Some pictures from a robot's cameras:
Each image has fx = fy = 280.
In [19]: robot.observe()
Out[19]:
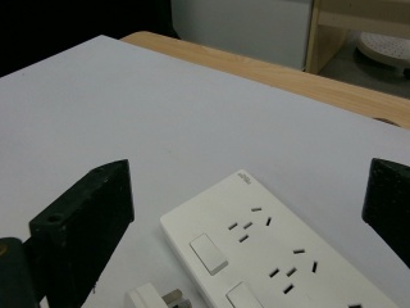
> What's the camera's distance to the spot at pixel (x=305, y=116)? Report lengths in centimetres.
32.7
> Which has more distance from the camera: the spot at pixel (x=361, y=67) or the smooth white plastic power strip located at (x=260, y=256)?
spot at pixel (x=361, y=67)
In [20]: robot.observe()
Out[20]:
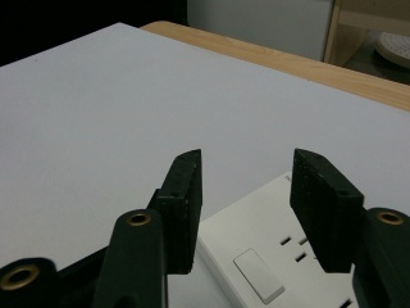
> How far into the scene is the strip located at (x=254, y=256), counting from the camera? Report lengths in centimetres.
15.9
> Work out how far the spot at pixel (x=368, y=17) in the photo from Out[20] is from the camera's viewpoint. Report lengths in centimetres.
113.4
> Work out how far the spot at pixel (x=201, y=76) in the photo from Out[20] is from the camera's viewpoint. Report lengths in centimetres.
37.2
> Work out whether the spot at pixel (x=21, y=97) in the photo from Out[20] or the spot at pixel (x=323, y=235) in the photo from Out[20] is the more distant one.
spot at pixel (x=21, y=97) in the photo from Out[20]
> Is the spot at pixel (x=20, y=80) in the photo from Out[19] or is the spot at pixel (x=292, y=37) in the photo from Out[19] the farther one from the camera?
spot at pixel (x=292, y=37) in the photo from Out[19]
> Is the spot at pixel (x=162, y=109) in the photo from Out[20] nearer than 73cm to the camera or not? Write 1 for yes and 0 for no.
1
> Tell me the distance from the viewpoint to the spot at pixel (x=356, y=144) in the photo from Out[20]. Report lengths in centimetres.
25.1
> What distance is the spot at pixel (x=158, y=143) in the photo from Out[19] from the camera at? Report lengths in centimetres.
32.1
